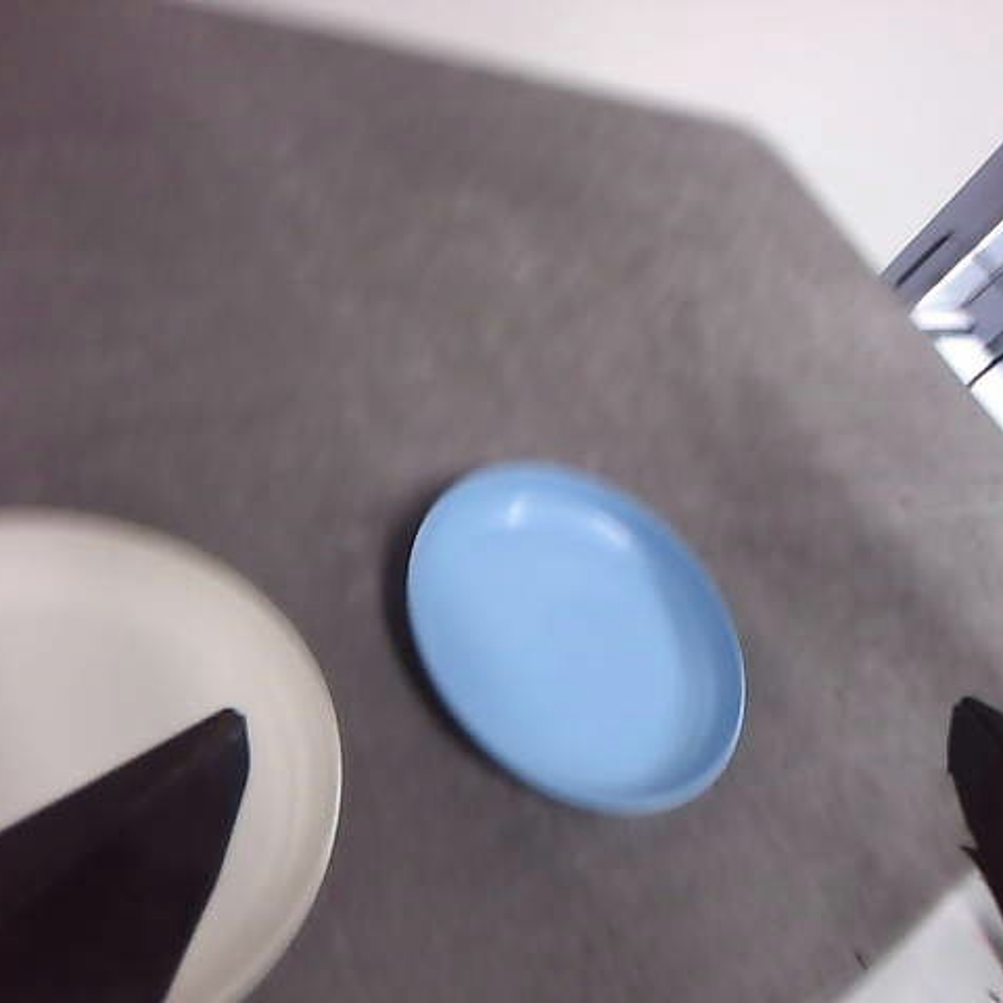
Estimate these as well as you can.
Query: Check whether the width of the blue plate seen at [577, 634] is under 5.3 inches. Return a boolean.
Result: false
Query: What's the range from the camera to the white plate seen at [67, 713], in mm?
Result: Roughly 358 millimetres.
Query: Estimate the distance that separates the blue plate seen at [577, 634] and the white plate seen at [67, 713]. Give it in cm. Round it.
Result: Estimated: 24 centimetres.
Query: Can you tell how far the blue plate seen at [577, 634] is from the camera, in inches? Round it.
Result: Estimated at 20 inches.
